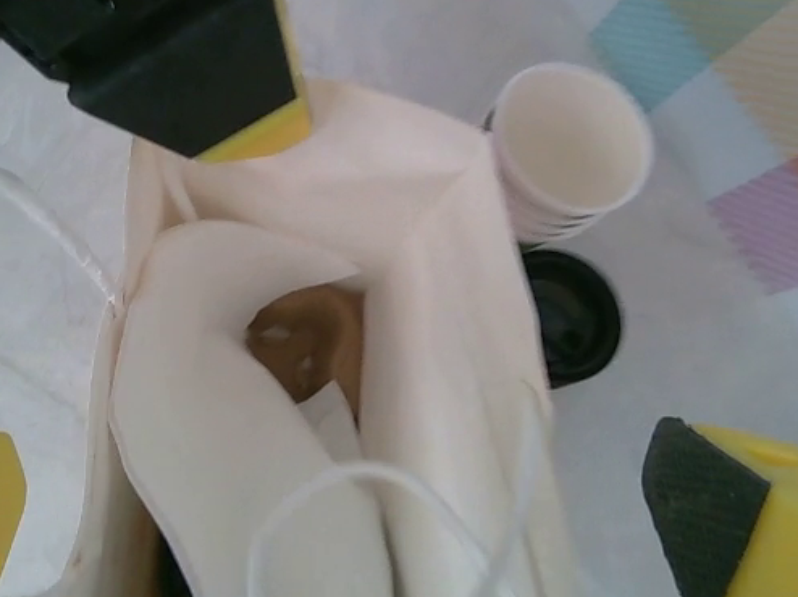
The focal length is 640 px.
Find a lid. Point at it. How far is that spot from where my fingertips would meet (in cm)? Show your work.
Where the fingertips would meet: pixel (337, 462), depth ≈ 9.3 cm
Lid: pixel (580, 317), depth ≈ 43.2 cm
Ahead = object depth - fingertip depth = 43.2 - 9.3 = 33.9 cm
Right of the fingertips ≈ 17.2 cm
Down from the fingertips ≈ 2.9 cm
Straight-line distance = √(ahead² + right² + down²) = √(33.9² + 17.2² + 2.9²) = 38.1 cm
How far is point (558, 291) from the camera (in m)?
0.439
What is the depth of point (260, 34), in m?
0.150
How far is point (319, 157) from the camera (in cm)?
23.0
